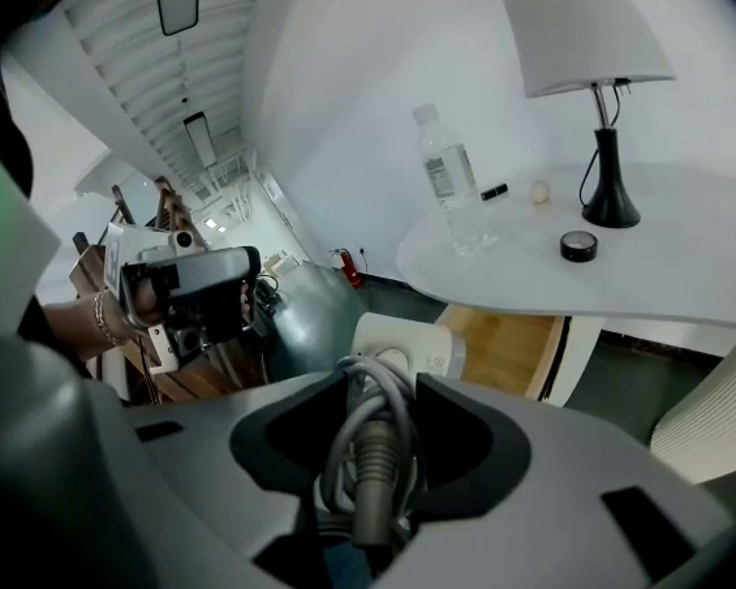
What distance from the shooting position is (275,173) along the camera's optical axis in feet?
6.895

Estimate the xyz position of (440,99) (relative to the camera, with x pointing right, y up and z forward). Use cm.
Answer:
(23.9, 67.6, 47.0)

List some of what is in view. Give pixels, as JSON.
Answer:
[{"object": "grey cord", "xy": [362, 459]}]

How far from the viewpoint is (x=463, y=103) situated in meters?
0.432

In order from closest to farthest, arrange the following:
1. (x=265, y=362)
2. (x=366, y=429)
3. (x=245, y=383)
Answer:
(x=366, y=429)
(x=245, y=383)
(x=265, y=362)

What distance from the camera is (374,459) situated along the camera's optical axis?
0.288 ft

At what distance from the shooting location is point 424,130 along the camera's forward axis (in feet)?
0.657

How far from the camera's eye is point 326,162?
123.0cm

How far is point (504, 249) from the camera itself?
25.4cm

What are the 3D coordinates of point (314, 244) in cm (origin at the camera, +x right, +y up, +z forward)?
(-78.7, 72.3, 279.2)

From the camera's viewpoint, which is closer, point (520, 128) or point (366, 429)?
point (366, 429)

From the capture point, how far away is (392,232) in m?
1.253

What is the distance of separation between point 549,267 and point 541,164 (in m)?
0.521

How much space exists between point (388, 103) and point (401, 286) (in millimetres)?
1302

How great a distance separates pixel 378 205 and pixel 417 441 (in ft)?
4.105

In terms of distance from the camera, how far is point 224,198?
336.7 centimetres

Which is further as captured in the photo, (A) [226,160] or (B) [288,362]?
(A) [226,160]

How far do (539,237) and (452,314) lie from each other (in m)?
0.232
